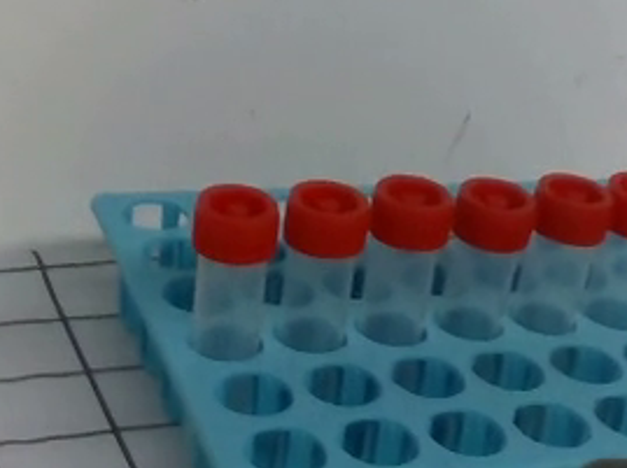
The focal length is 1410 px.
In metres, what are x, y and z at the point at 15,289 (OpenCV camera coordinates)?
(-0.139, 0.026, 0.661)

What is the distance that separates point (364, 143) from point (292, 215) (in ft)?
0.69

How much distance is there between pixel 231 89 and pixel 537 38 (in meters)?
0.16

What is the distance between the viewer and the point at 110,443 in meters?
0.56

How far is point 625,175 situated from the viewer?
57.5cm

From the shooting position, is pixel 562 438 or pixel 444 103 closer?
pixel 562 438

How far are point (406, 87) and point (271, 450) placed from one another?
26.5 cm

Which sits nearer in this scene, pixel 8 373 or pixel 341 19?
pixel 8 373

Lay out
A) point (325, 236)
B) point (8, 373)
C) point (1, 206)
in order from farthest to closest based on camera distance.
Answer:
point (1, 206) → point (8, 373) → point (325, 236)

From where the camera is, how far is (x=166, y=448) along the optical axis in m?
0.57

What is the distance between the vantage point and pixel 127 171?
0.68m

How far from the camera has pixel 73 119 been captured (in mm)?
659

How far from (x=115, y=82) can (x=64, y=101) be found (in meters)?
0.03

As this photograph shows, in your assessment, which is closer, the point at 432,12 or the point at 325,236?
the point at 325,236

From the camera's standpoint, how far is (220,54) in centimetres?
66.7

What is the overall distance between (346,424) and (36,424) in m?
0.14

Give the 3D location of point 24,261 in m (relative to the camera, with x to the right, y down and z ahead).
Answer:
(-0.140, 0.014, 0.687)

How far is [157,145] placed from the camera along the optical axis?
68.0 cm

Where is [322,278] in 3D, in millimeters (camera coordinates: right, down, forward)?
(3, 16, 524)

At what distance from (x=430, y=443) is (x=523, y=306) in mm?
103

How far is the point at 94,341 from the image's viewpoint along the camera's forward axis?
24.85 inches

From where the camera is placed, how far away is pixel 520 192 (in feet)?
1.81

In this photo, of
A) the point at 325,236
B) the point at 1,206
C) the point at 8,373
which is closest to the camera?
the point at 325,236
